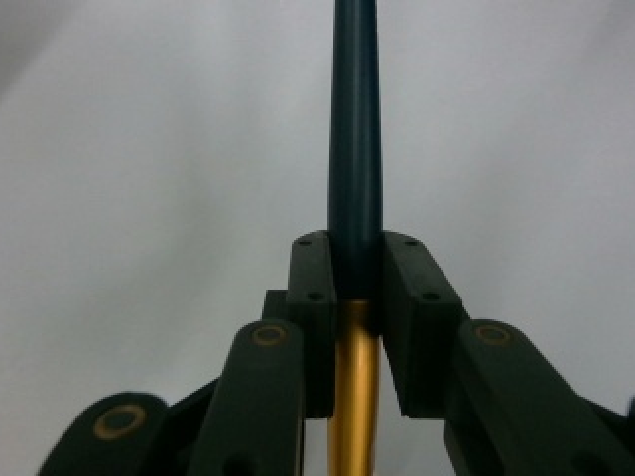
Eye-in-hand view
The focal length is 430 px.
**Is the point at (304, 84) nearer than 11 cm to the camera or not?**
No.

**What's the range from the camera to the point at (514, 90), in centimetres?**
About 16.8 cm.

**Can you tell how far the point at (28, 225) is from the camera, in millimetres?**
About 135 mm.

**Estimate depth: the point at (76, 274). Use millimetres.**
About 136 mm.

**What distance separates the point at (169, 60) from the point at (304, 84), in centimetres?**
About 4.7 cm.

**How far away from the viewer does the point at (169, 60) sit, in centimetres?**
About 14.6 cm.

